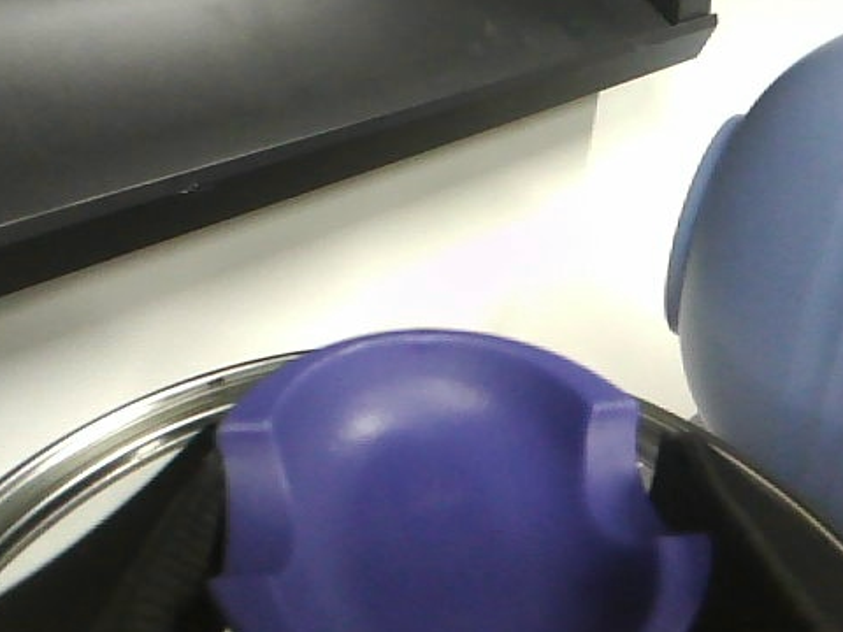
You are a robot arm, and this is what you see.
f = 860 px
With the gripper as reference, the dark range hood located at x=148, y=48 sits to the left.
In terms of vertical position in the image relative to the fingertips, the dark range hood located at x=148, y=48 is further up.
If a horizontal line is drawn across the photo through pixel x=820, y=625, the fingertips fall above it.
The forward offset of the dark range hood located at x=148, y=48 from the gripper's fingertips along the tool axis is 0.196 meters.
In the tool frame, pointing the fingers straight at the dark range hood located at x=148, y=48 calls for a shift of 0.099 meters left and 0.031 meters up.
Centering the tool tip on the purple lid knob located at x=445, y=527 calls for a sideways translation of 0.001 meters left.
